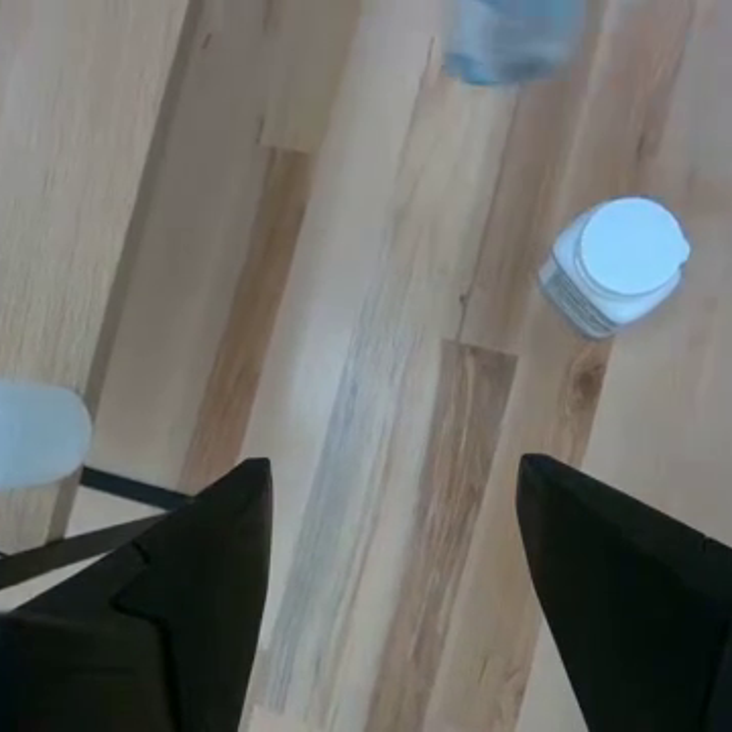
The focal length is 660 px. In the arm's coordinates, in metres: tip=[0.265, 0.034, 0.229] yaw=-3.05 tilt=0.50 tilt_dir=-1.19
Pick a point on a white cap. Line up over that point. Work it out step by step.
White cap: at (633, 245)
Going straight down, the gripper lands at: (426, 467)
Offset right in the image ≈ 0.085 m
Offset up in the image ≈ 0.089 m
Image right, in the arm's axes = (cos(yaw), sin(yaw)) = (cos(-3.05), sin(-3.05)) = (-0.996, -0.091)
Image up, in the arm's axes = (-sin(yaw), cos(yaw)) = (0.091, -0.996)
Move = offset right * image right + offset up * image up = 0.085 * (-0.996, -0.091) + 0.089 * (0.091, -0.996) = (-0.077, -0.096) m
Target = tip + move = (0.265, 0.034) + (-0.077, -0.096) = (0.188, -0.062) m
Length of the move = sqrt((-0.077)^2 + (-0.096)^2) = 0.123 m
Lined up before the move (within 0.02 m)? 0.123 >= 0.02, so no
